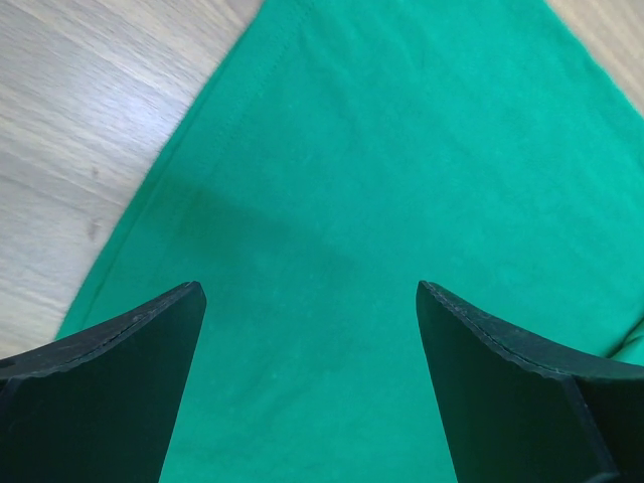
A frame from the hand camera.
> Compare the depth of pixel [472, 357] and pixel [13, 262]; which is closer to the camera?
Pretty sure it's pixel [472, 357].
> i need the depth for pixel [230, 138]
About 199 mm.
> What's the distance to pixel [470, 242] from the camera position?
Close to 258 mm.
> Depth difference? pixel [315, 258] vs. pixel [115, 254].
Around 34 mm, I think.
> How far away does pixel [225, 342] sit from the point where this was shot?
216 mm or so.
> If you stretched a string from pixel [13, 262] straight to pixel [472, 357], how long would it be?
I'd say 197 mm.
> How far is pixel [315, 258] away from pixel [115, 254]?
My estimate is 103 mm.
